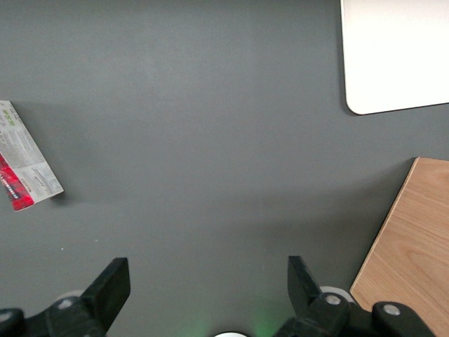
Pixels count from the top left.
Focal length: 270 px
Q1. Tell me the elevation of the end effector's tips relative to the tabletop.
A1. The drop is 436 millimetres.

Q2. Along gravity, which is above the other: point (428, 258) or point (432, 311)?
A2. Point (432, 311) is higher.

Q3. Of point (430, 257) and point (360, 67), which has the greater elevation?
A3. Point (430, 257) is higher.

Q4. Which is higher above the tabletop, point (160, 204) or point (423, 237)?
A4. Point (423, 237) is higher.

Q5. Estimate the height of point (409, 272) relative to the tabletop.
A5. It's 139 millimetres up.

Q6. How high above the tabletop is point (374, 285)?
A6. It's 80 millimetres up.

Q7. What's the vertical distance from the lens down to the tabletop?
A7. The camera is at 586 millimetres.

